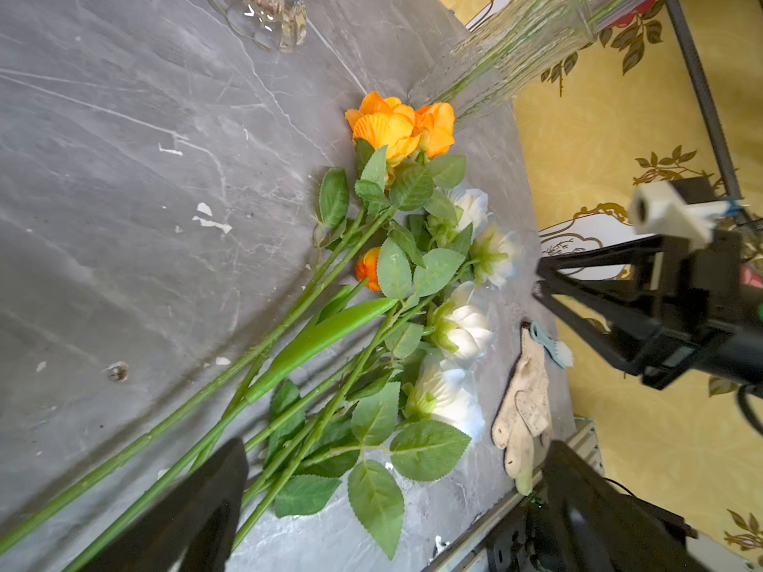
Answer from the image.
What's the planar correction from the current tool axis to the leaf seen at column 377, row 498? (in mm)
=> The sideways and vertical offset from the gripper's axis to the leaf seen at column 377, row 498 is 9 millimeters to the left and 129 millimeters down.
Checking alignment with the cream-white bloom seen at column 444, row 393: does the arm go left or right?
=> Right, I think.
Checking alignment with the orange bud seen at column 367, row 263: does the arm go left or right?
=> Left, I think.
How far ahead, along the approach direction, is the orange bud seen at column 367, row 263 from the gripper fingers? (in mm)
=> Around 192 millimeters to go.
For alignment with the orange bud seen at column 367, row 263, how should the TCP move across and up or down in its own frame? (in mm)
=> In the gripper's own frame, pointing the fingers straight at the orange bud seen at column 367, row 263 calls for a shift of 20 millimeters to the left and 29 millimeters down.
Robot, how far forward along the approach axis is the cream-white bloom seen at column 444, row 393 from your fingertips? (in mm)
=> That'd be 137 millimeters.
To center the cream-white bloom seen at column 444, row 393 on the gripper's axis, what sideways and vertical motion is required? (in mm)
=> Move the gripper 45 millimeters to the right and 116 millimeters down.
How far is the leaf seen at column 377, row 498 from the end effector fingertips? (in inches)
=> Estimated at 5.7 inches.
